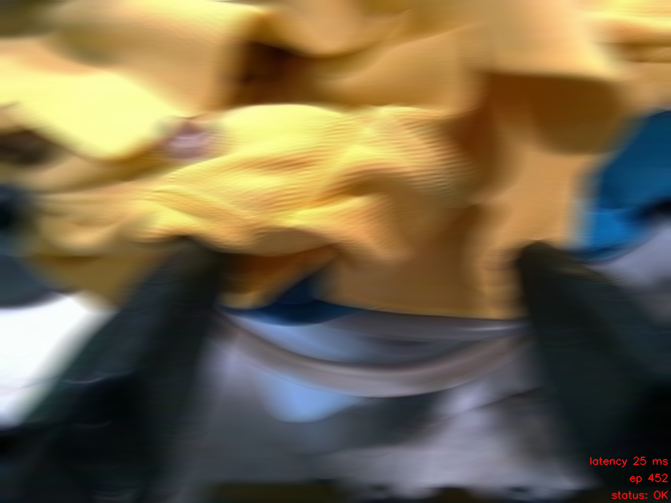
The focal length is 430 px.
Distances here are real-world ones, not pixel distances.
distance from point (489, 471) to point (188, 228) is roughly 719 mm
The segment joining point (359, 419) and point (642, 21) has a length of 673 mm.
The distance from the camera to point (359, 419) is 685 mm.
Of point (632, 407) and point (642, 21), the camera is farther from point (642, 21).
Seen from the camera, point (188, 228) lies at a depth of 83 mm.
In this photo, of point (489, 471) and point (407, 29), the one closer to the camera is point (407, 29).
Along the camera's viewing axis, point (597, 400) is 68 mm out.
